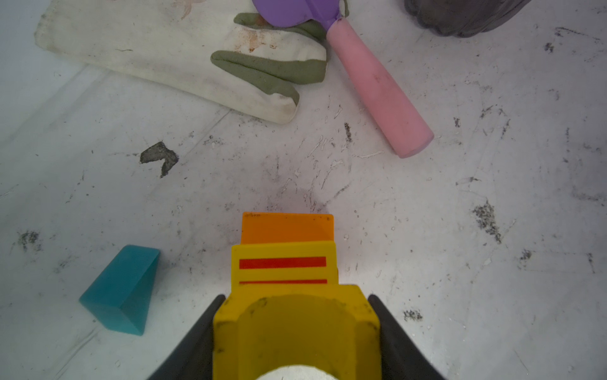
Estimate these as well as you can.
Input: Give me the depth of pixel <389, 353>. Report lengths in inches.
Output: The camera sees pixel <389, 353> at a depth of 2.7 inches.
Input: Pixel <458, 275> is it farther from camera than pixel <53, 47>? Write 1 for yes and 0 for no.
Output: 0
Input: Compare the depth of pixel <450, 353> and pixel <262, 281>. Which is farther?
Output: Ranking pixel <450, 353> and pixel <262, 281> by depth, the farther comes out as pixel <450, 353>.
